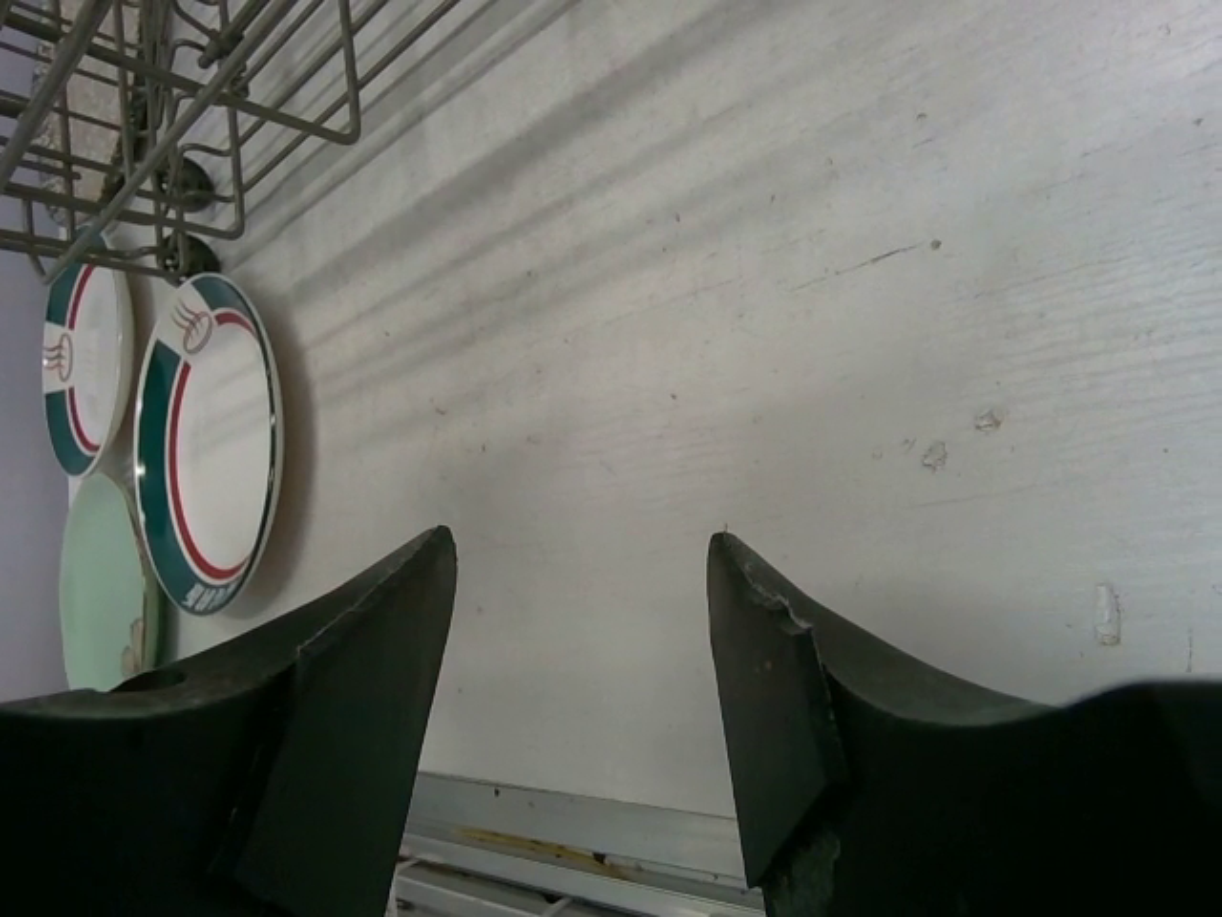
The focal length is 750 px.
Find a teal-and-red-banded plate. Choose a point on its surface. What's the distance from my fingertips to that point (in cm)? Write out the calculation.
Where the fingertips would meet: at (579, 553), depth ≈ 14.9 cm
Teal-and-red-banded plate: at (210, 438), depth ≈ 46.7 cm
Forward = object depth - fingertip depth = 46.7 - 14.9 = 31.8 cm
Right of the fingertips ≈ -24.5 cm
Down from the fingertips ≈ -3.6 cm
Distance = √(forward² + right² + down²) = √(31.8² + (-24.5)² + (-3.6)²) = 40.3 cm
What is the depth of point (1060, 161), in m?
0.17
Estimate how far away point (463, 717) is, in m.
0.31
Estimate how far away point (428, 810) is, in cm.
34.1
